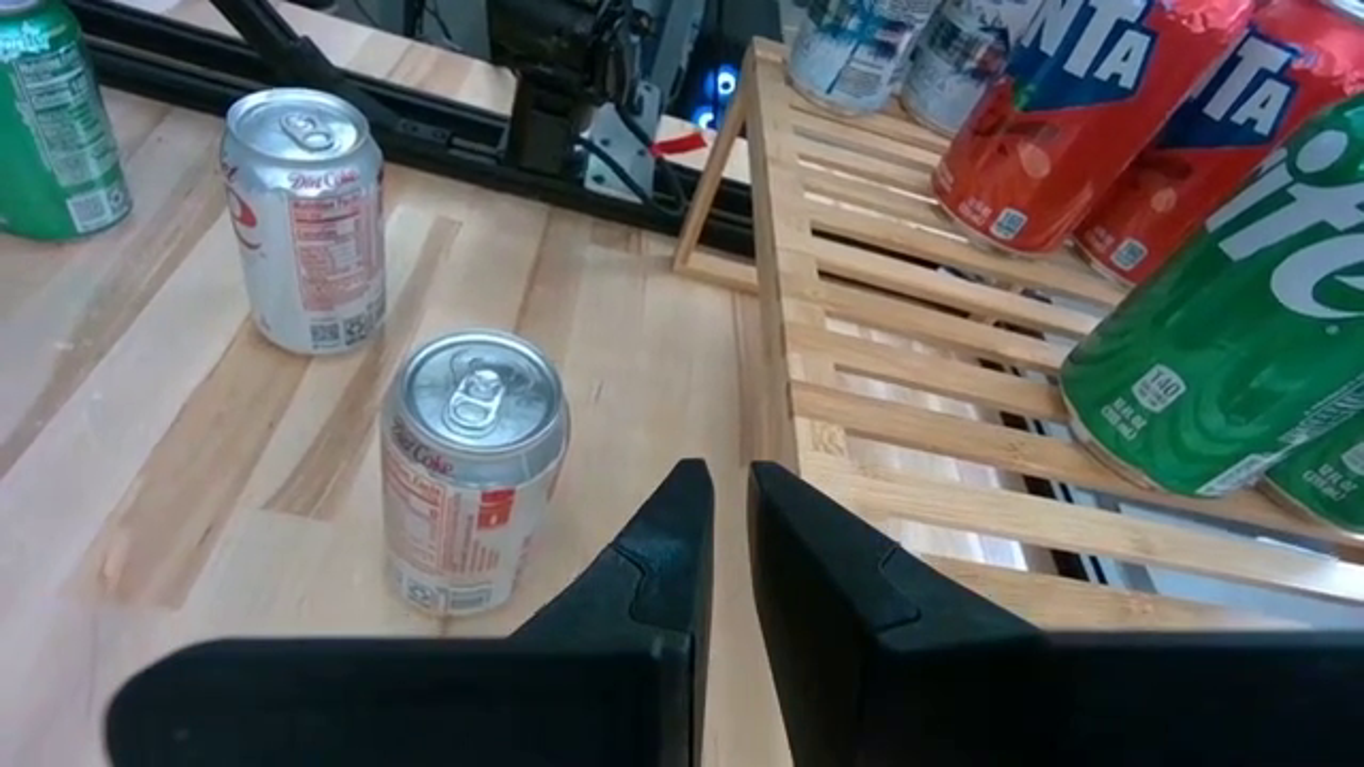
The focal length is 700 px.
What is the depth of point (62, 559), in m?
0.27
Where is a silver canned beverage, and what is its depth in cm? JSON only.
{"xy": [964, 45], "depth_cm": 34.5}
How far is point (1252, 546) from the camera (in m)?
0.22
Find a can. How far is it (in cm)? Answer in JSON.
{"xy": [301, 150], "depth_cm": 28.8}
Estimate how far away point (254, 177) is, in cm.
28.5
